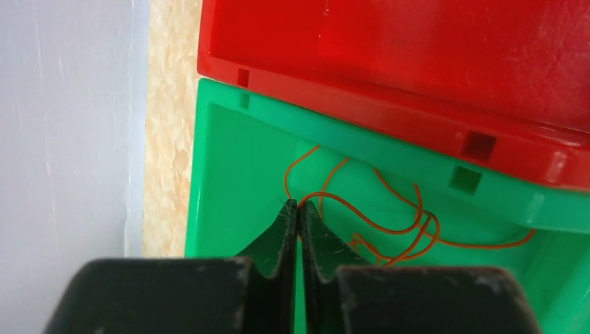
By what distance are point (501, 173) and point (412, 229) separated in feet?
0.312

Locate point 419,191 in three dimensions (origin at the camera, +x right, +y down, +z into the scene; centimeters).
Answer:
(6.2, 1.3, 15.6)

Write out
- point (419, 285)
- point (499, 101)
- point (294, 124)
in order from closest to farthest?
point (419, 285)
point (294, 124)
point (499, 101)

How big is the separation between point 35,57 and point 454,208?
37.9cm

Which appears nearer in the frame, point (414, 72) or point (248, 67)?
point (248, 67)

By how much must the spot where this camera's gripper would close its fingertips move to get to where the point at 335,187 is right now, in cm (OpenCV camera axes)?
(2.2, -0.6, 3.9)

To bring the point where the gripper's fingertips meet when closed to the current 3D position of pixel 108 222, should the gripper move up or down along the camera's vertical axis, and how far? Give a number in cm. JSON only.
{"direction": "down", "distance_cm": 5.6}

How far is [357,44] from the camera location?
0.556 ft

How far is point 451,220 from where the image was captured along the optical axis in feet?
0.494

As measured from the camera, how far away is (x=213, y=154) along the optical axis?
15.3 centimetres

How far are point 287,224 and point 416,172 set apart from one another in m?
0.051

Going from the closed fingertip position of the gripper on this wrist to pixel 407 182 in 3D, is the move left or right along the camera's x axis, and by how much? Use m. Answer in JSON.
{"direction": "right", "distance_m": 0.057}

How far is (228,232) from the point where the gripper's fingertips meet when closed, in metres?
0.053

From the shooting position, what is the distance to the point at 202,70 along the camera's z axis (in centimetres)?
13.9

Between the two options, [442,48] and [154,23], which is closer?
[442,48]

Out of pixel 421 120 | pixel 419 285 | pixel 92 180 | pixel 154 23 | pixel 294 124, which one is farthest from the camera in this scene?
pixel 92 180

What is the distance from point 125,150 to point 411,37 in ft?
1.215

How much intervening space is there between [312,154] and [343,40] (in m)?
0.071

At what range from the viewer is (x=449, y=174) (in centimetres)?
7.9

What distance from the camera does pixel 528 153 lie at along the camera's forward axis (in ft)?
0.222

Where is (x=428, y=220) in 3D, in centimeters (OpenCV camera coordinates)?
(6.6, 2.7, 15.2)

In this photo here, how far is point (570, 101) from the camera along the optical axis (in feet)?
0.382

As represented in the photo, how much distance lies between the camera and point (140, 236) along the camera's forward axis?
421mm

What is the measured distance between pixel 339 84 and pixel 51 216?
0.399m

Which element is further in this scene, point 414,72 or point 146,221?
point 146,221

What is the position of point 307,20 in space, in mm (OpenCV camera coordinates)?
(4, -83, 170)

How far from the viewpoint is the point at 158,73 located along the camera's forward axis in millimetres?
319
